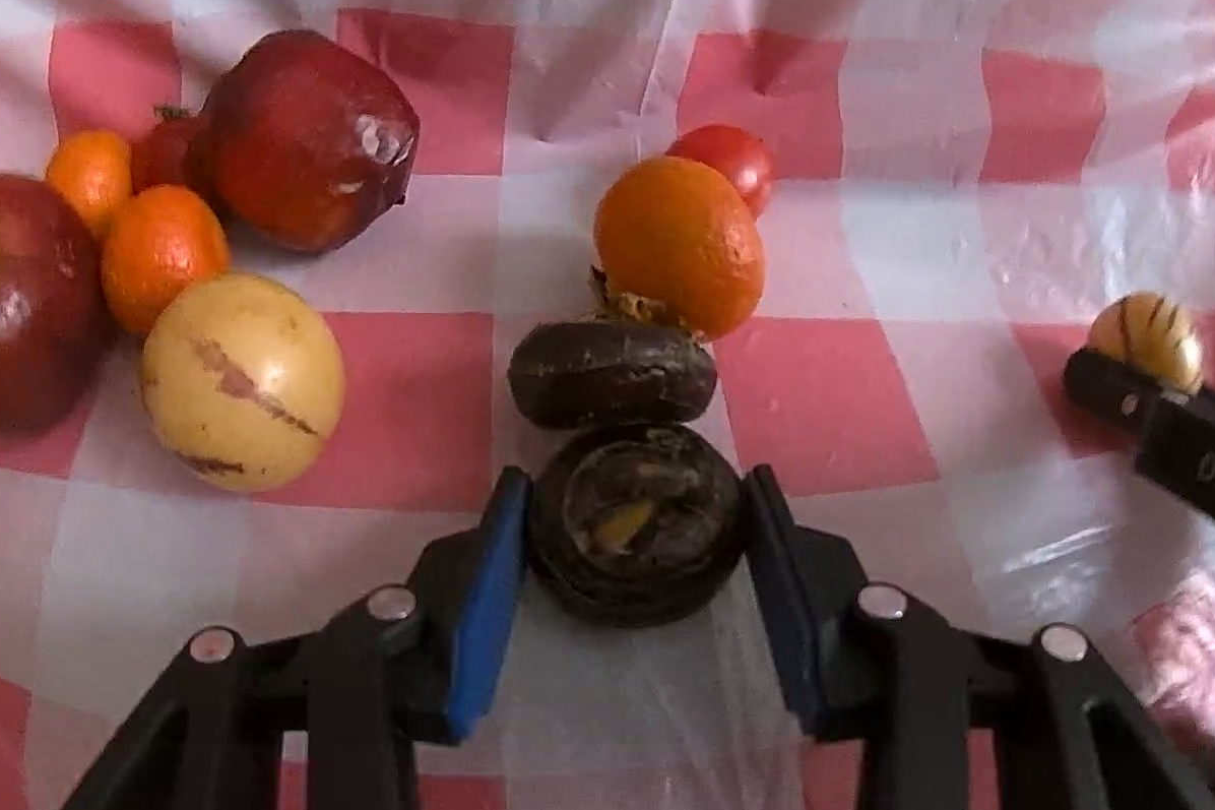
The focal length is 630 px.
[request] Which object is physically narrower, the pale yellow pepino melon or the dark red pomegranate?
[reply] The pale yellow pepino melon.
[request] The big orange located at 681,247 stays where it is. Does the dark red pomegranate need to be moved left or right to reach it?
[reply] Right.
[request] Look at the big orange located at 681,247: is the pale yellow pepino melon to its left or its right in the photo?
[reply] Left.
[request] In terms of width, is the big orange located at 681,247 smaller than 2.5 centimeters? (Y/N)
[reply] N.
